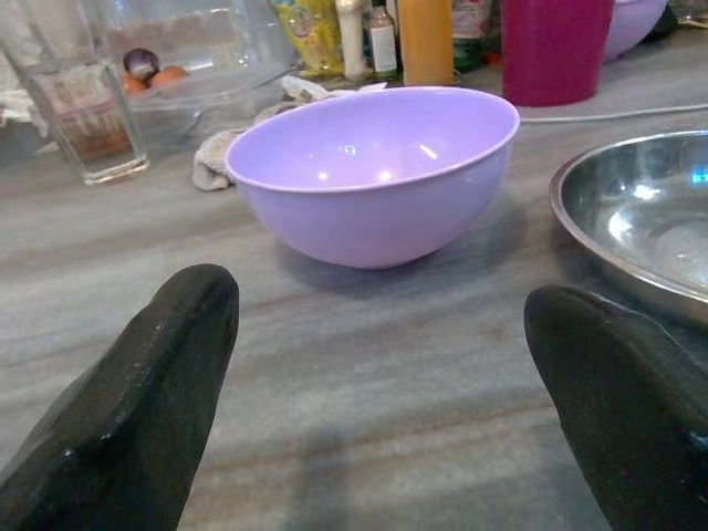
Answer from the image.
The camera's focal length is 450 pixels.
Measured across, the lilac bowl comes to 114 mm.
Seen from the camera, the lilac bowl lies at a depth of 273 mm.
